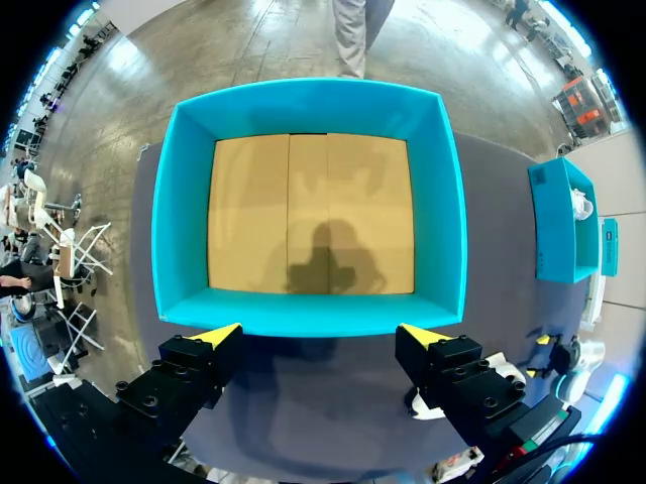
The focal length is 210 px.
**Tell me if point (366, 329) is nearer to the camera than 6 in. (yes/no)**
No.

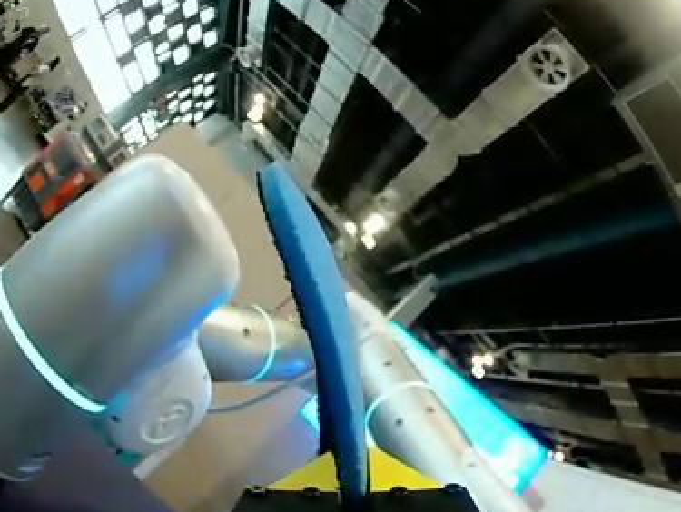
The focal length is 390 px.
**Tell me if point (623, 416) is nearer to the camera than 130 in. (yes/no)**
No.

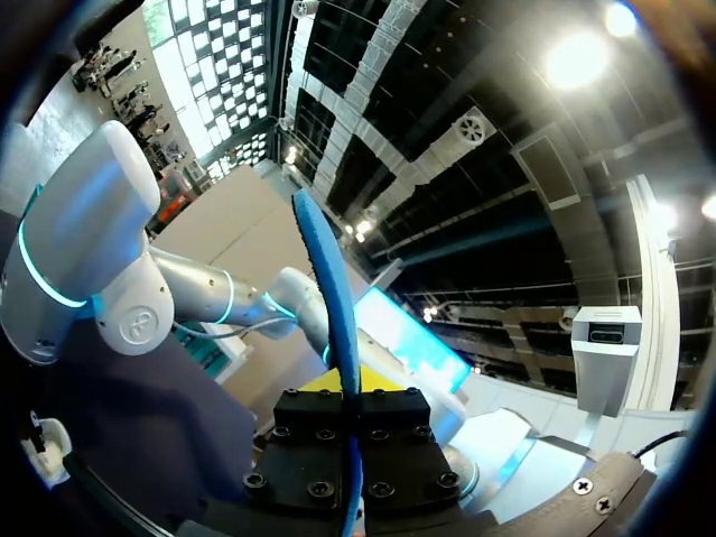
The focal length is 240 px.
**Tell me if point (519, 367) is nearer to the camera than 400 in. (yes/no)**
Yes.

